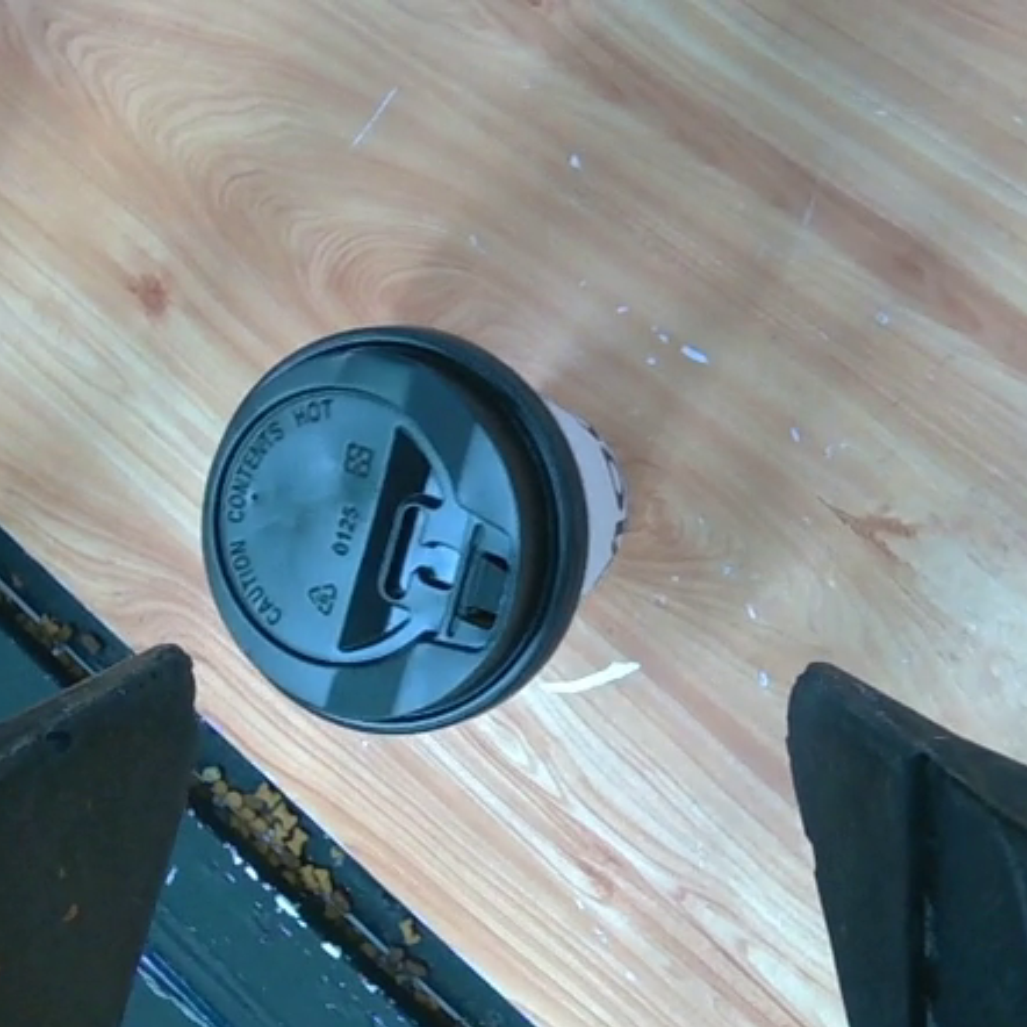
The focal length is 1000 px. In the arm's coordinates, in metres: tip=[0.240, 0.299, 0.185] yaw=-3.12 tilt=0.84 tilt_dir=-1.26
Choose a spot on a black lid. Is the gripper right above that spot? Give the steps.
Black lid: pixel (391, 498)
Going straight down, the gripper lands at: (679, 569)
Gap right in the image: about -0.039 m
Gap up in the image: about 0.025 m
Image right, in the arm's axes = (cos(yaw), sin(yaw)) = (cos(-3.12), sin(-3.12)) = (-1.000, -0.022)
Image up, in the arm's axes = (-sin(yaw), cos(yaw)) = (0.022, -1.000)
Move = gap right * image right + gap up * image up = -0.039 * (-1.000, -0.022) + 0.025 * (0.022, -1.000) = (0.040, -0.024) m
Goal = tip + move = (0.240, 0.299) + (0.040, -0.024) = (0.280, 0.275) m
Length of the move = sqrt(0.040^2 + (-0.024)^2) = 0.047 m
Lined up (within 0.02 m)? 0.047 >= 0.02, so no
